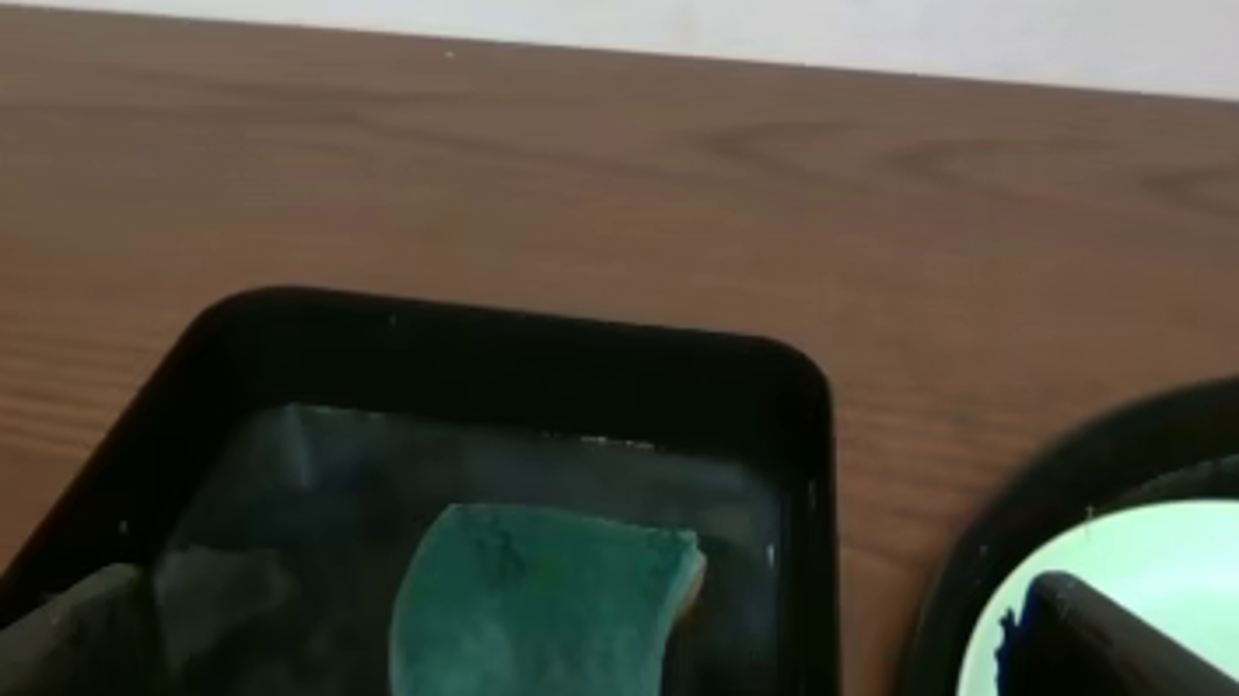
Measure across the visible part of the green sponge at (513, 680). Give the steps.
Real size ≈ 5.9 cm
Opposite edges: (393, 680), (659, 680)
Size in the image = 659 − 393 = 266 px
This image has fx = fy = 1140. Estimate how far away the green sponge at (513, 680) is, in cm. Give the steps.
Distance = focal length × real size / size in the image = 1140 × 5.9 / 266 = 25.3 cm
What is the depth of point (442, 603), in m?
0.27
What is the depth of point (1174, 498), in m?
0.33
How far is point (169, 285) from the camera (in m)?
0.43
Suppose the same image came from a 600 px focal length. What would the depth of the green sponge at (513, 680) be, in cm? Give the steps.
Distance = focal length × real size / size in the image = 600 × 5.9 / 266 = 13.3 cm
